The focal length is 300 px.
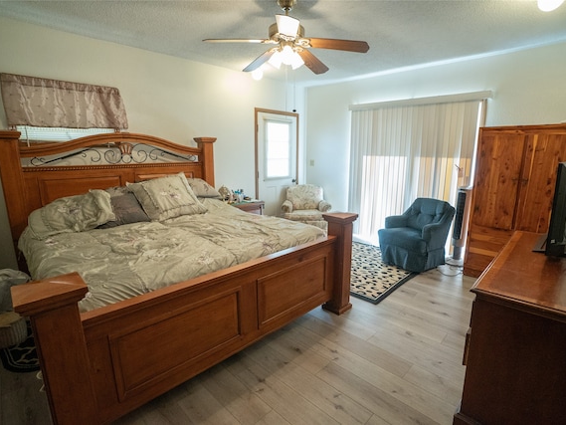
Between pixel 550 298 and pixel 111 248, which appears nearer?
pixel 550 298

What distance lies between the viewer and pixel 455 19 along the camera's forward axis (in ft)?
7.76

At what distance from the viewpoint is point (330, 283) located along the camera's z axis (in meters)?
2.64

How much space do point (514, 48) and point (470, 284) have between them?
8.40 ft

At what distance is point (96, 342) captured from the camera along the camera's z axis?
1433 millimetres

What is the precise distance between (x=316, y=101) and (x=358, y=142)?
115 centimetres

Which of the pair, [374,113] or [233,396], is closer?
[233,396]

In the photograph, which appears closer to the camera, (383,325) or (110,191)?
(383,325)

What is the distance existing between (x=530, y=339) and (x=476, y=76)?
346 cm

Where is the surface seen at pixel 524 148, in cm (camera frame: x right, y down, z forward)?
(242, -64, 287)

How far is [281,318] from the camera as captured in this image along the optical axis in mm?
2251

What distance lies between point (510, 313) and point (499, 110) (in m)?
3.14

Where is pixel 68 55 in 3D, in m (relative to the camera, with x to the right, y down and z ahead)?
(-2.09, -1.53, 3.01)

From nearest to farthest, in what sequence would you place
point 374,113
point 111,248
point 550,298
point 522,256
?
1. point 550,298
2. point 522,256
3. point 111,248
4. point 374,113

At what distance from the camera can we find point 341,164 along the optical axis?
513 cm

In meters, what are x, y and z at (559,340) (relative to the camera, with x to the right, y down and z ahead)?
(1.10, 0.51, 1.13)

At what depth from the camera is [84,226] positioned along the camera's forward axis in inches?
101

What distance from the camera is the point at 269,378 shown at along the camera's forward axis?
193 centimetres

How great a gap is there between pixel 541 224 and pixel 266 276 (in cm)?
285

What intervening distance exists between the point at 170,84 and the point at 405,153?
3295mm

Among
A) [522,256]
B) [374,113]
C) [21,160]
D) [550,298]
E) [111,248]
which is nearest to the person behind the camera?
[550,298]

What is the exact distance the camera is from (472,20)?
7.78 ft

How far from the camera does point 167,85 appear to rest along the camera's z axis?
3.69 meters
